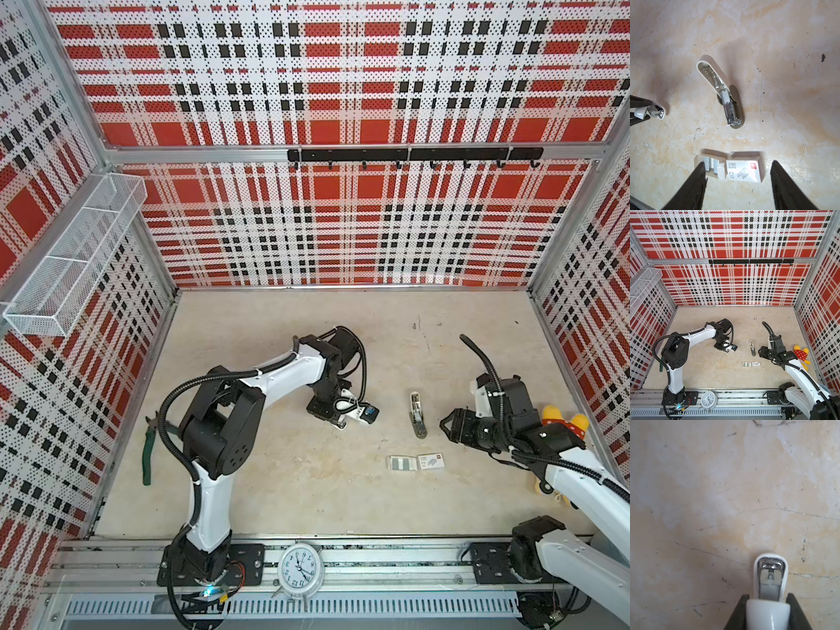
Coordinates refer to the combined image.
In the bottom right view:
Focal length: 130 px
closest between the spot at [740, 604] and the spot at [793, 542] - the spot at [740, 604]
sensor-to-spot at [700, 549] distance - 5.2 in
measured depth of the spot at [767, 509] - 4.2 in
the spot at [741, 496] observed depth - 4.3 in
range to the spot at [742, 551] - 4.8 in
